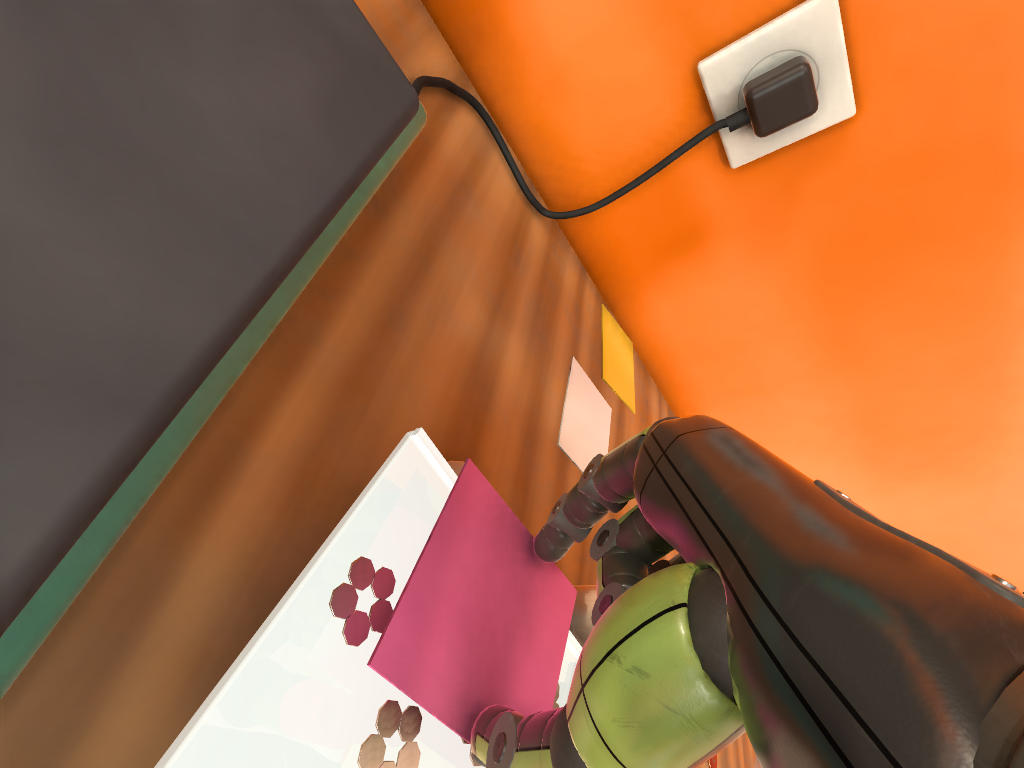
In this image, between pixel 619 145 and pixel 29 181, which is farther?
pixel 619 145

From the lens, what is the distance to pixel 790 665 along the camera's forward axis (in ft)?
0.220

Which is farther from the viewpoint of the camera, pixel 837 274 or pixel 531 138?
pixel 837 274

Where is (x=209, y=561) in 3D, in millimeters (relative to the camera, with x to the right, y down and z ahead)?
(-95, 56, 156)

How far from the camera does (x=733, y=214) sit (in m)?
0.426

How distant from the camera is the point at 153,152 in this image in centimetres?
8.0

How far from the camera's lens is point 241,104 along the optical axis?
96 millimetres

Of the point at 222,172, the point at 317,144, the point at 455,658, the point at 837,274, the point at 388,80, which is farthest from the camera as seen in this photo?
the point at 837,274

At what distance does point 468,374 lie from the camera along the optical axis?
0.291 metres

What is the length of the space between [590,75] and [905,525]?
0.762 metres

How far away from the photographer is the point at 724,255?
456mm

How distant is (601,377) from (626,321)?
4.26 inches

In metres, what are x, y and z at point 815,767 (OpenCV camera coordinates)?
(0.037, 0.047, 0.060)

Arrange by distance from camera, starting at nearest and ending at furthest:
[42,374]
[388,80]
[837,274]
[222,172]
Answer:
[42,374]
[222,172]
[388,80]
[837,274]

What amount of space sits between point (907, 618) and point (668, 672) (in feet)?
0.126

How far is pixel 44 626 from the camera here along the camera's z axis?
99 mm

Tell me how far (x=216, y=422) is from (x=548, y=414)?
0.230 metres

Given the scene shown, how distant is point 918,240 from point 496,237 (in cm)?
35.3

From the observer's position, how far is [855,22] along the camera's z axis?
1.038 ft

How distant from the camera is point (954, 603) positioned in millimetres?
62

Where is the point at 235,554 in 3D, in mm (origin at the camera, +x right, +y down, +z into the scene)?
(-91, 56, 163)

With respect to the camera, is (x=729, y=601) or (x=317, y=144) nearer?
(x=729, y=601)

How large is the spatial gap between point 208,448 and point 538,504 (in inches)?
8.01
